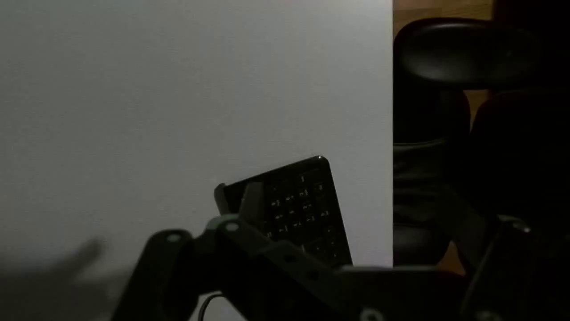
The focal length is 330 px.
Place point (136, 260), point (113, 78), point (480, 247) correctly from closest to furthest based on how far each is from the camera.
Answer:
point (480, 247), point (113, 78), point (136, 260)

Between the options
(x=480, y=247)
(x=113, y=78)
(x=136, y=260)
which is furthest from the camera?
(x=136, y=260)

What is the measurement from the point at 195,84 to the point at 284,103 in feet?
0.358

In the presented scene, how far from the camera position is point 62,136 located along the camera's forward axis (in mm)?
374

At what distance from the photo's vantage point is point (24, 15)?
339mm

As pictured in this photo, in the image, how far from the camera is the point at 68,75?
14.16 inches

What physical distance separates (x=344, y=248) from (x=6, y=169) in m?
0.424

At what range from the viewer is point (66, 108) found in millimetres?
367

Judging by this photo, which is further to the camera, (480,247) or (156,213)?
(156,213)

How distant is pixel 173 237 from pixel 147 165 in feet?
1.053

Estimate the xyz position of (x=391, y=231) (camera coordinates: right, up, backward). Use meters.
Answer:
(0.153, -0.101, -0.478)

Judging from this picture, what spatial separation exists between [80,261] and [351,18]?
17.82 inches

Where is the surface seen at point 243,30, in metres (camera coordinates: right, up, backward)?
(-0.050, 0.153, -0.380)

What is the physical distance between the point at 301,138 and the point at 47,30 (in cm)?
30.3

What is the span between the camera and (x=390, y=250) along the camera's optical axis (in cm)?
48.8

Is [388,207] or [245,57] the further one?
[388,207]

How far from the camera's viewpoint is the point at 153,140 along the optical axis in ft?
1.287

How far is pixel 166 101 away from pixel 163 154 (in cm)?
6.4

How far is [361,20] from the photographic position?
400 millimetres

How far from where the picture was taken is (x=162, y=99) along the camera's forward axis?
38.3 centimetres

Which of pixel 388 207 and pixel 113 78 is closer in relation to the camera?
pixel 113 78

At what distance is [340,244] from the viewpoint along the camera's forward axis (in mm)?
455

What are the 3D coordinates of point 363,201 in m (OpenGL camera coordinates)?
(0.108, -0.055, -0.461)
